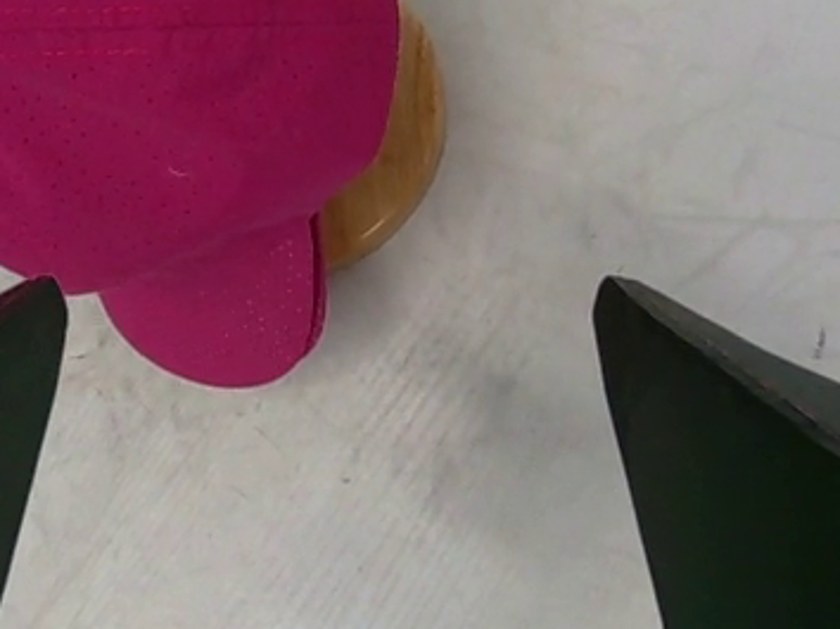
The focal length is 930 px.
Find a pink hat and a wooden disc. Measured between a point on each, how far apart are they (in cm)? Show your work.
Pink hat: at (103, 13), depth ≈ 21.1 cm
Wooden disc: at (361, 219), depth ≈ 40.1 cm
Offset in the image plane ≈ 8.3 cm
Depth offset = 40.1 - 21.1 = 19.0 cm
Total distance = √(offset in the image plane² + depth offset²) = √(8.3² + 19.0²) = 20.7 cm
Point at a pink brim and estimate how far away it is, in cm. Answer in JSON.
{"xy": [228, 316], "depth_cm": 31.5}
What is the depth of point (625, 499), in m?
0.370
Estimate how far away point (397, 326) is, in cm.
40.8
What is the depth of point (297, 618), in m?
0.390
